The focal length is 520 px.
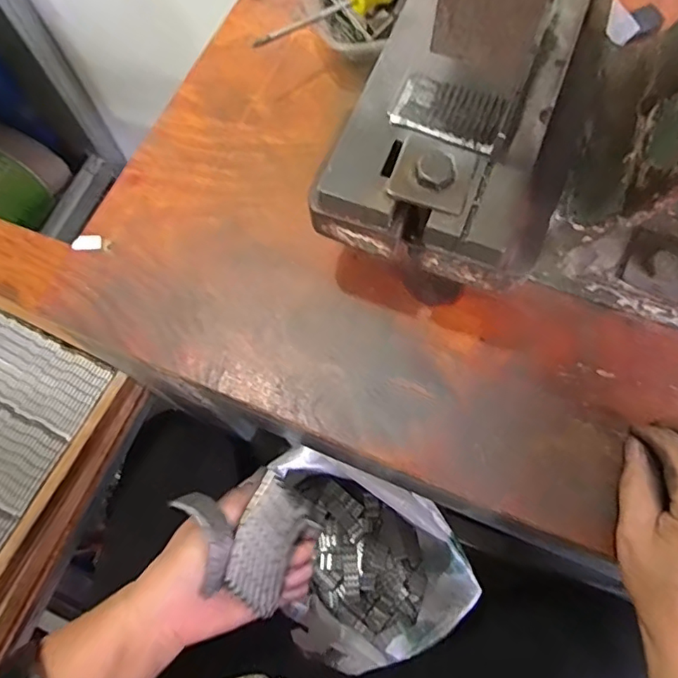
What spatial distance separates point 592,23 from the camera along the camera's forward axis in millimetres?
332

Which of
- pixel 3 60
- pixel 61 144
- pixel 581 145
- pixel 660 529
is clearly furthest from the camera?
pixel 61 144

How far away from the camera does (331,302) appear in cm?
36.2

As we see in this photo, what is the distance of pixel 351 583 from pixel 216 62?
2.342 ft

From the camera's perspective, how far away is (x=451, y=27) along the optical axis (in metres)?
0.23

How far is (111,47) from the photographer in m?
0.83

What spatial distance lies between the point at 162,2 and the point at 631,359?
778 mm

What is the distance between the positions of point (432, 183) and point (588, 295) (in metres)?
0.15

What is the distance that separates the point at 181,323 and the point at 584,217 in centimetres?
25.6

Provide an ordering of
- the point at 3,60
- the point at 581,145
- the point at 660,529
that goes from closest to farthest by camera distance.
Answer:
the point at 660,529
the point at 581,145
the point at 3,60

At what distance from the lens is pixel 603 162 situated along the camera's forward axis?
0.30 meters

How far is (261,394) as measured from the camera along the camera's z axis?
339mm

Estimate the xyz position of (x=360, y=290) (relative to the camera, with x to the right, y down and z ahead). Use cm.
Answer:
(1.5, -3.4, 36.4)

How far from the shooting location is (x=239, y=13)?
453mm

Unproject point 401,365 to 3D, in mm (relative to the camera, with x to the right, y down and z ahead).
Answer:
(41, 17, 343)

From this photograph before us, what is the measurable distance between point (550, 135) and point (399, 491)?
0.44 m

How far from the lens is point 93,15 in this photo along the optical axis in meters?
0.80

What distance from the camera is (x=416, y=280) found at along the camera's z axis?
14.36 inches

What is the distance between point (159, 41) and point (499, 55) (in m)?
0.75

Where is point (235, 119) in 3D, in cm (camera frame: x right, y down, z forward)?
(-8.2, -17.3, 41.3)

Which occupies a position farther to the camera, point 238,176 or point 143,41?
point 143,41

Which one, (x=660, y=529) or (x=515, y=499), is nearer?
(x=660, y=529)

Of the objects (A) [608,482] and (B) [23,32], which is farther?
(B) [23,32]
